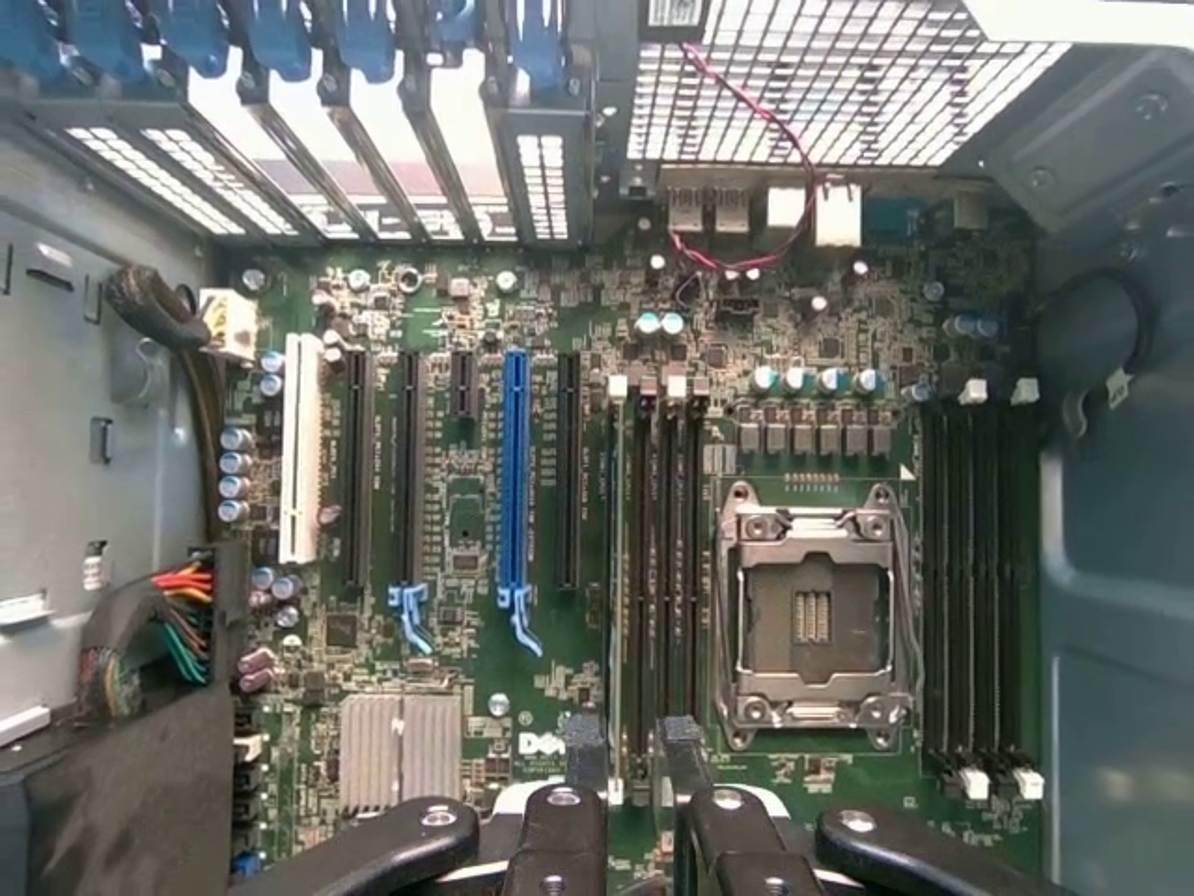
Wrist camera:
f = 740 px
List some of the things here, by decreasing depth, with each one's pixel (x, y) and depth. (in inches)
black RAM slot: [933, 456], 11.5 in
black RAM slot: [985, 503], 11.4 in
green motherboard: [528, 467], 11.4 in
black RAM slot: [694, 538], 11.3 in
black RAM slot: [668, 544], 11.3 in
black RAM slot: [959, 618], 11.2 in
black RAM slot: [569, 392], 11.2 in
black RAM slot: [638, 676], 11.2 in
black RAM slot: [463, 381], 11.2 in
black RAM slot: [405, 480], 11.2 in
black RAM slot: [359, 411], 11.1 in
blue expansion slot: [513, 592], 11.0 in
white expansion slot: [301, 454], 10.9 in
black RAM slot: [612, 615], 10.8 in
colorful wire bundle: [180, 602], 10.0 in

